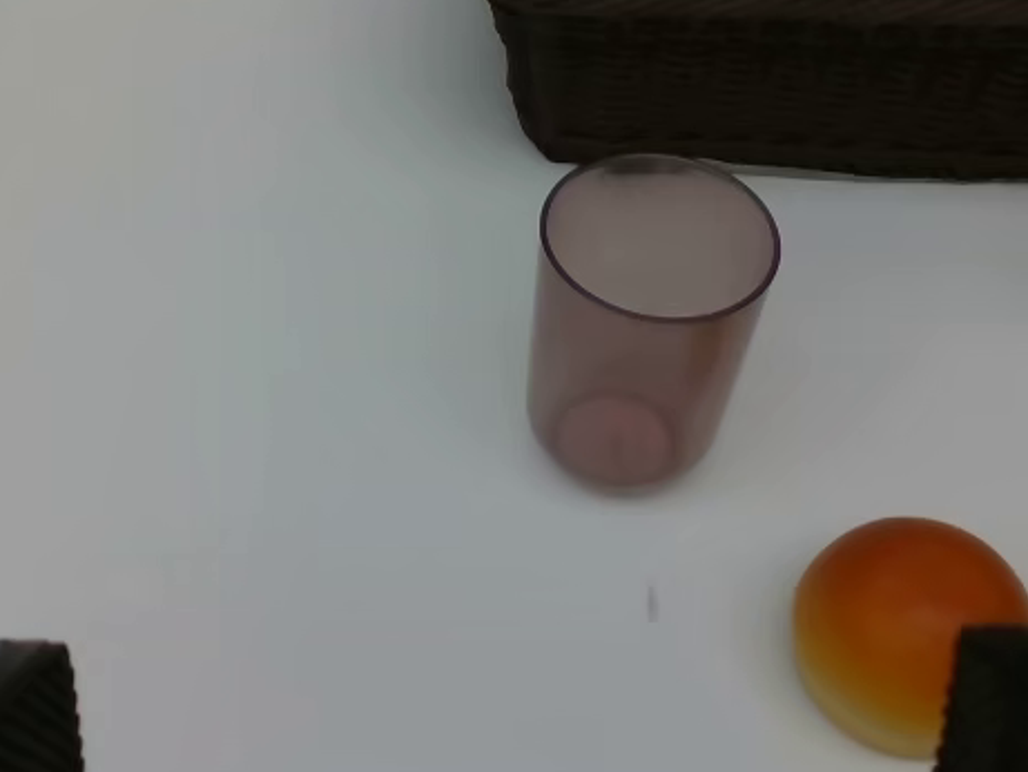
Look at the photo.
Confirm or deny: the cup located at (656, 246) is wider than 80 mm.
No.
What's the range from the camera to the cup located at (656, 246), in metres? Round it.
About 0.44 m.
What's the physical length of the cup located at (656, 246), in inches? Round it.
About 4 in.
